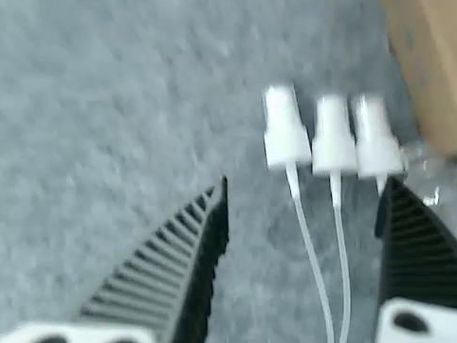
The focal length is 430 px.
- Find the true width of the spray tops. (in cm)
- 1.8 cm
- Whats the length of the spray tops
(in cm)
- 3.9 cm
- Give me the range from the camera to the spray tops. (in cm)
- 19.6 cm
